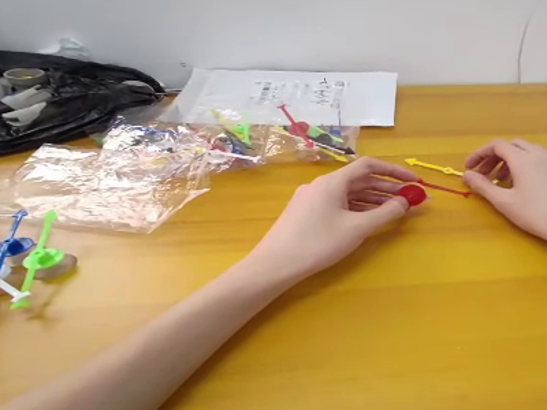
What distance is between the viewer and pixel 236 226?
0.384m

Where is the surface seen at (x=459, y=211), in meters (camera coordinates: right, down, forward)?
(0.158, 0.008, 0.350)

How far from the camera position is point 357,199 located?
360 mm

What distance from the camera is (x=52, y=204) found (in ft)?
1.447

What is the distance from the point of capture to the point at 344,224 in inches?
11.35

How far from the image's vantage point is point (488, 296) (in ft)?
0.875

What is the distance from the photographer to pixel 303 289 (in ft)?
0.992

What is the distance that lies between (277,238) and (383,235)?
10.7cm

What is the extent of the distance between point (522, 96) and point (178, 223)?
496mm

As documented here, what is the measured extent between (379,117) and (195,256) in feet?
0.957

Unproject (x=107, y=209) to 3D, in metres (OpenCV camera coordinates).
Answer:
(-0.131, 0.004, 0.417)

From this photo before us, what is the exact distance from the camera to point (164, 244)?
14.82 inches

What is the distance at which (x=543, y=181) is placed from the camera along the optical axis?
0.940 ft

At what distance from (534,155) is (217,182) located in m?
0.288

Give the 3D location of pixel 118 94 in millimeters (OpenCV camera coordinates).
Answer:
(-162, -164, 543)

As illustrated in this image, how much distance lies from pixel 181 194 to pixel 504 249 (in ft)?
0.920

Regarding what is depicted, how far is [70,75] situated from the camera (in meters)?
0.580
